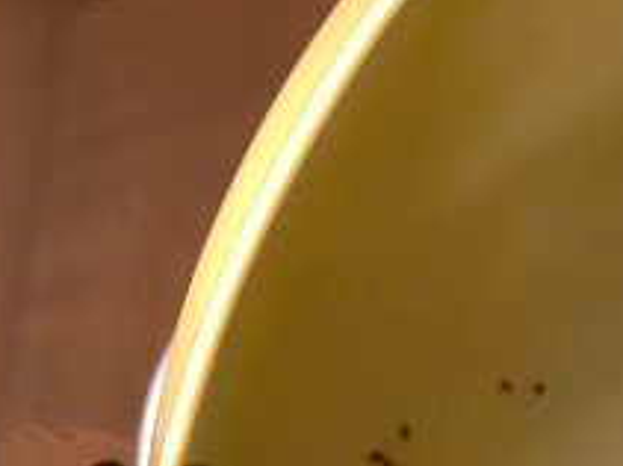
Of the pair the surface at (152, 252) and the surface at (72, 140), the one farther out is the surface at (72, 140).
In this image, the depth of the surface at (261, 84) is roughly 24.9 in.
From the viewpoint of this photo, the surface at (152, 325) is 25.9 in away.
The depth of the surface at (175, 305) is 25.3 in.
The surface at (31, 440) lies at roughly 29.4 in from the camera.
A straight line from the surface at (72, 140) to the surface at (175, 305) would be 10.1 in long.
The range from the camera to the surface at (163, 140) is 27.8 in.
